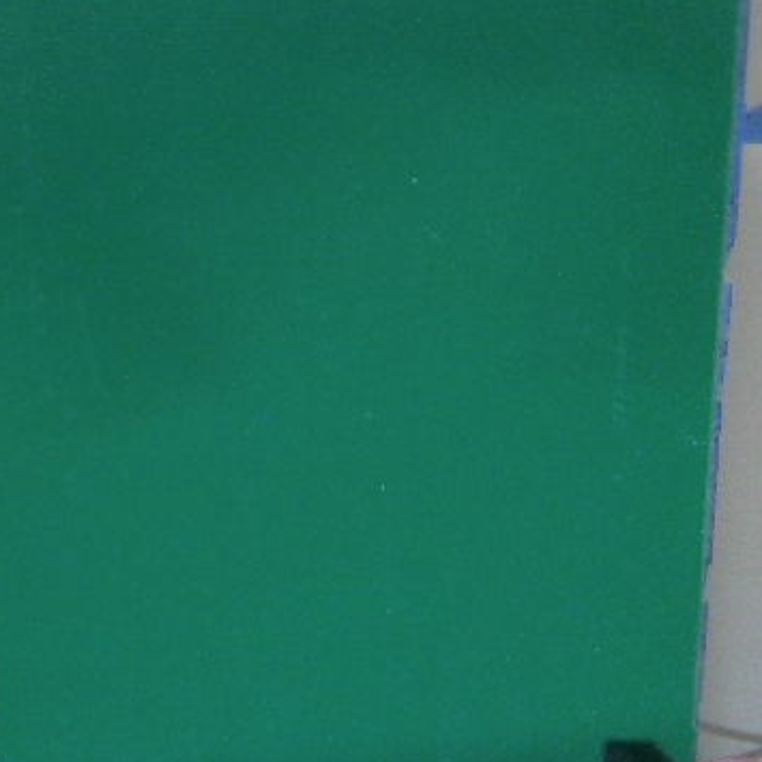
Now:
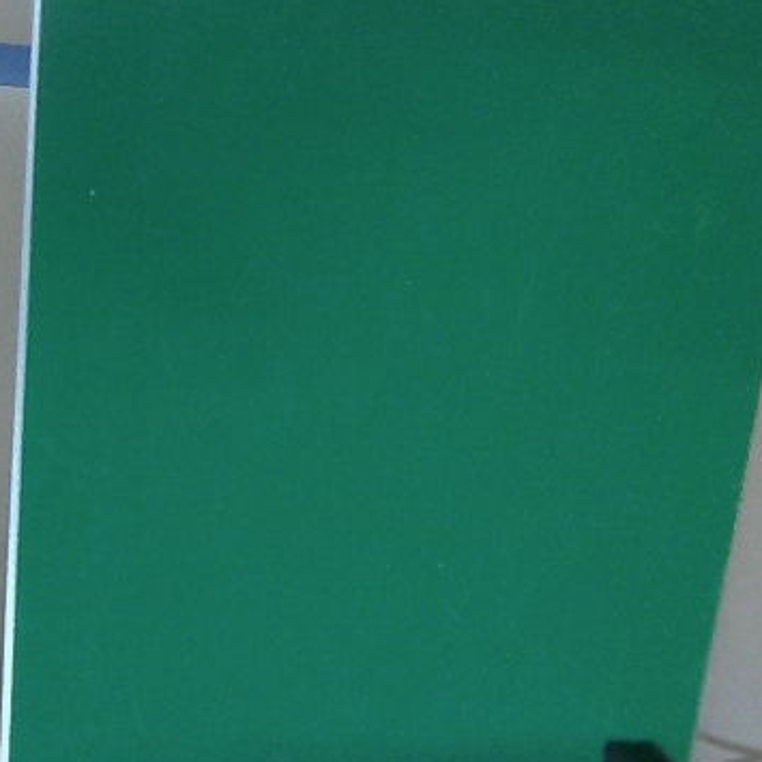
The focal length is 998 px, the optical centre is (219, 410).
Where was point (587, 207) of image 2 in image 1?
[514, 210]
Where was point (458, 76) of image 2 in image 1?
[366, 91]
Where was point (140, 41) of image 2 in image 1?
[37, 91]
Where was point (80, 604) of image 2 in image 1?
[40, 666]
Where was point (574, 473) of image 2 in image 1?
[533, 482]
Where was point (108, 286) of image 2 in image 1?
[32, 341]
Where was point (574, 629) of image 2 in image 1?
[553, 643]
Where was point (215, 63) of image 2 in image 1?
[116, 105]
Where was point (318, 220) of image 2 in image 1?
[239, 252]
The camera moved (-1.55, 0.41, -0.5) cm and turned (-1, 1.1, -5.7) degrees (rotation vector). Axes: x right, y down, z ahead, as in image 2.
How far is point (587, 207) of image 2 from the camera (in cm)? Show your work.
Match in image 1: (514, 210)
Lens distortion: small
With the camera's turn undone = (514, 210) rotated by (1, -1.1, 5.7) degrees = (513, 222)
Parallax in x = 513 − 587 = -74 px
Pixels from centre = 513 − 219 = 294 px
Depth = (focal length × move right − pixels from centre × move ahead) ÷ parallax = (998 × (-1.55) − 294 × (-0.5)) ÷ (-74) = (-1546.9 − (-147)) ÷ (-74) = -1399.9 ÷ (-74) = 18.9 cm
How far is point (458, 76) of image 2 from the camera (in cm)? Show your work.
Match in image 1: (366, 91)
Lens distortion: small
With the camera's turn undone = (366, 91) rotated by (1, -1.1, 5.7) degrees = (379, 88)
Parallax in x = 379 − 458 = -79 px
Pixels from centre = 379 − 219 = 160 px
Depth = (focal length × move right − pixels from centre × move ahead) ÷ parallax = (998 × (-1.55) − 160 × (-0.5)) ÷ (-79) = (-1546.9 − (-80)) ÷ (-79) = -1466.9 ÷ (-79) = 18.6 cm
